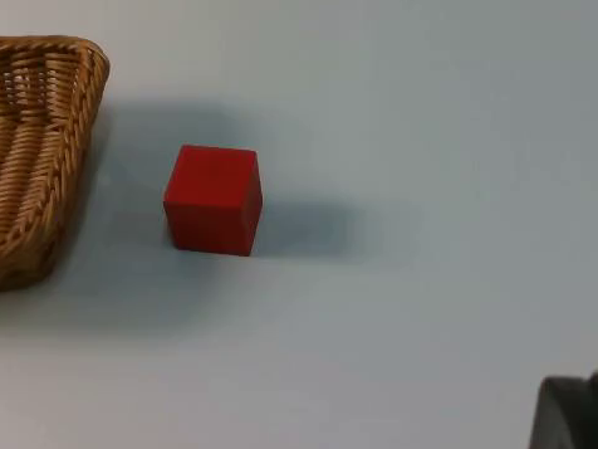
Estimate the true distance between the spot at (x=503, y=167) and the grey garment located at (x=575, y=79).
not in view

